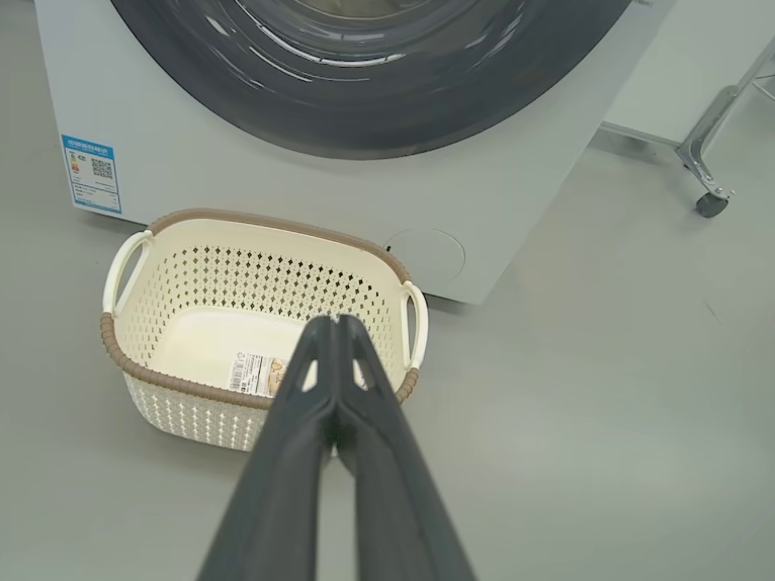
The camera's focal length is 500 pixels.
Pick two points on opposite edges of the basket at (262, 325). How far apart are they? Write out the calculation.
Real size ≈ 24.5 cm
Edges: (238, 448), (284, 221)
Apparent size = √((284 − 238)² + (448 − 221)²) = 232 px
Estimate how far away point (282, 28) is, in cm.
48.9
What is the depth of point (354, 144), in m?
0.500
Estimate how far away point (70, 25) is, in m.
0.501
